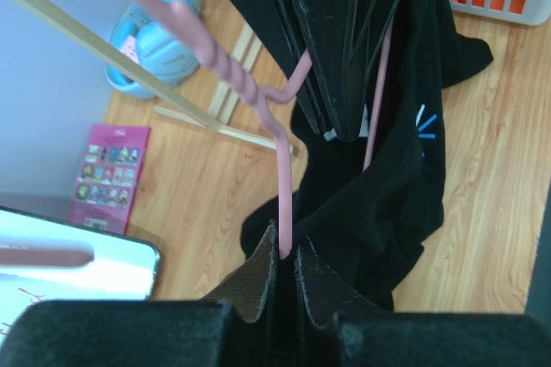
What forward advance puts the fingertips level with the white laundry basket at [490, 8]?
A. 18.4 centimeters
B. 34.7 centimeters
B
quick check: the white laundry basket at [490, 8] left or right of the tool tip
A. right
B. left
A
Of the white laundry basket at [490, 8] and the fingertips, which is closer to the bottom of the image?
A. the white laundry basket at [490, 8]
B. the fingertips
B
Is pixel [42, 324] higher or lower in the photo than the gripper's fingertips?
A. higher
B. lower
B
